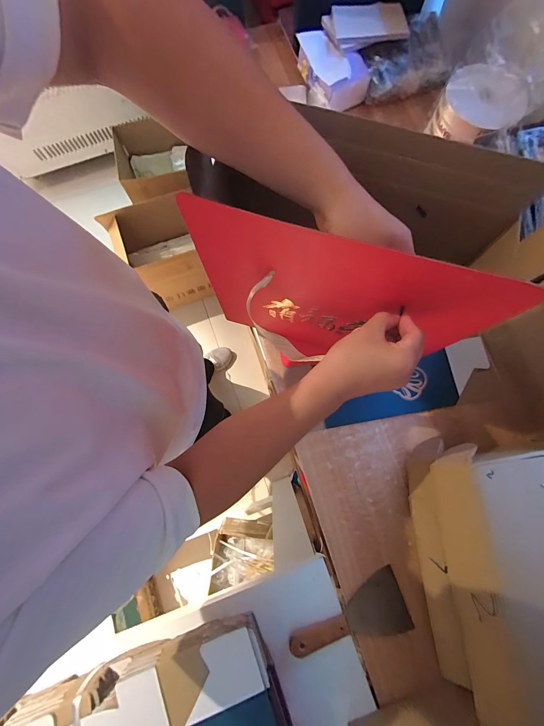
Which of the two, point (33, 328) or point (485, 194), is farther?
point (485, 194)

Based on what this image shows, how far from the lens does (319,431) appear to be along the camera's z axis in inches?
19.42

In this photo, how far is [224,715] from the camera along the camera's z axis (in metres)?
0.320

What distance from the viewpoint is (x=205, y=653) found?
0.340m

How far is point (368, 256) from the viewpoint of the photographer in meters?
0.247

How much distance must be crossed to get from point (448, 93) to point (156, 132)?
1.220m

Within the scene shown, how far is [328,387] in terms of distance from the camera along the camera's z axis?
10.52 inches

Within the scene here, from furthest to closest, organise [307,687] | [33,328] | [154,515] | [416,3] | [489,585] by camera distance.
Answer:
1. [416,3]
2. [307,687]
3. [489,585]
4. [154,515]
5. [33,328]

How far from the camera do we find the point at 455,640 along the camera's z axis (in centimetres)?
37.4

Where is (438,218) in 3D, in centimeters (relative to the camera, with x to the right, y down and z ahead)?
(19.8, -17.0, 33.4)

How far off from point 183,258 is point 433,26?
2.979 ft

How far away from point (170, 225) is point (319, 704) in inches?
60.33

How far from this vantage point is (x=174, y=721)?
0.323 metres

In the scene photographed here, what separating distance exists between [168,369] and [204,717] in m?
0.422

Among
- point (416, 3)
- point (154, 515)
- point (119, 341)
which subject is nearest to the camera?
point (154, 515)

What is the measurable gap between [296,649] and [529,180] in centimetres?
65.8

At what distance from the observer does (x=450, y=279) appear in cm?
24.3

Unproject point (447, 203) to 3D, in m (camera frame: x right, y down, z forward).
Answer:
(0.197, -0.177, 0.314)

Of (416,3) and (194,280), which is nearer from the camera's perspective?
(416,3)

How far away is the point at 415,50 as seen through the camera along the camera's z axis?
582 mm

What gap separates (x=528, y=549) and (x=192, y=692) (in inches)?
17.63

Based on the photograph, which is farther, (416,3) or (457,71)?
(416,3)

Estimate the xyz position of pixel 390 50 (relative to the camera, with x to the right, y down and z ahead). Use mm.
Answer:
(243, -635, 586)
